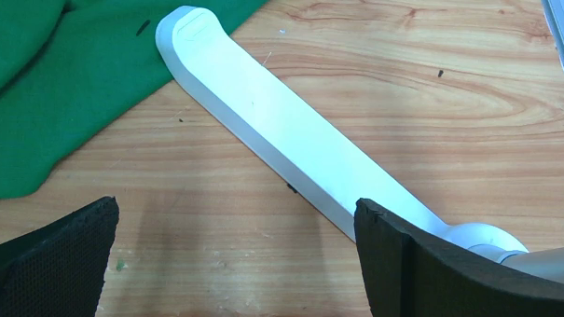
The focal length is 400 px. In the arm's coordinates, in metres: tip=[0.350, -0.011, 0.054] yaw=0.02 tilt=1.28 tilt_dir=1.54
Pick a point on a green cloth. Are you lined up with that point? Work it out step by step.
Green cloth: at (6, 62)
Where the gripper would land if lowered straight down: (224, 232)
Gap right in the picture ~ -0.099 m
Gap up in the picture ~ 0.063 m
Picture right, in the arm's axes = (cos(yaw), sin(yaw)) = (cos(0.02), sin(0.02)) = (1.000, 0.020)
Picture up, in the arm's axes = (-sin(yaw), cos(yaw)) = (-0.020, 1.000)
Move = gap right * picture right + gap up * picture up = -0.099 * (1.000, 0.020) + 0.063 * (-0.020, 1.000) = (-0.100, 0.061) m
Target = tip + move = (0.350, -0.011) + (-0.100, 0.061) = (0.250, 0.050) m
Distance to move = sqrt((-0.100)**2 + 0.061**2) = 0.117 m
Lined up (within 0.02 m)? 0.117 >= 0.02, so no
